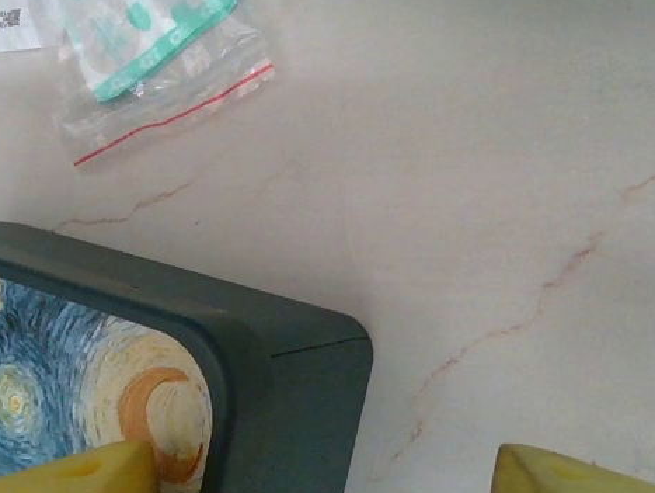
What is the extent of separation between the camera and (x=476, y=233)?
0.480ft

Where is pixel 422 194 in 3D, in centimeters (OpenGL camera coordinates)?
(2.6, 1.4, -15.3)

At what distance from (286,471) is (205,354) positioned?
37 millimetres

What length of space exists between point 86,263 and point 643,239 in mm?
138

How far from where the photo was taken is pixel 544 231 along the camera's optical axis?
0.139 m

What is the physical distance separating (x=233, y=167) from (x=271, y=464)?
4.17 inches

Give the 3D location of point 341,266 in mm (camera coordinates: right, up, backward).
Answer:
(4, -6, -161)

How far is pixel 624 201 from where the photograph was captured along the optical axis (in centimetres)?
13.3

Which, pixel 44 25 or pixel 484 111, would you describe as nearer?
pixel 484 111

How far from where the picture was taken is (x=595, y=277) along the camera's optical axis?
134 mm

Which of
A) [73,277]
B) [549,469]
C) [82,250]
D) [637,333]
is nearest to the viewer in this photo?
[549,469]

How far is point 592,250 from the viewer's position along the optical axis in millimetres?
134

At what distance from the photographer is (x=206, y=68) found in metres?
0.181

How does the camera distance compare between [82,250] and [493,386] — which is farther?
[82,250]

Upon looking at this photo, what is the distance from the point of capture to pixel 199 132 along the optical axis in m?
0.186

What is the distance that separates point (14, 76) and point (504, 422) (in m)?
0.227

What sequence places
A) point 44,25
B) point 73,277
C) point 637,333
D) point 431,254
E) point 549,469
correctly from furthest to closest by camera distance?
point 44,25 → point 431,254 → point 637,333 → point 73,277 → point 549,469

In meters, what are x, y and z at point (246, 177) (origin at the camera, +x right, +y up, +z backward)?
(-0.026, 0.022, -0.177)

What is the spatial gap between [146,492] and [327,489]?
0.061 metres

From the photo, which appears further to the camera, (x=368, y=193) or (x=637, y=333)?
(x=368, y=193)

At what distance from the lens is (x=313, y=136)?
0.553ft

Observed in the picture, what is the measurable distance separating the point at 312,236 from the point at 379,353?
0.131 ft

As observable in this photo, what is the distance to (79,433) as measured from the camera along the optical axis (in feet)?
0.321
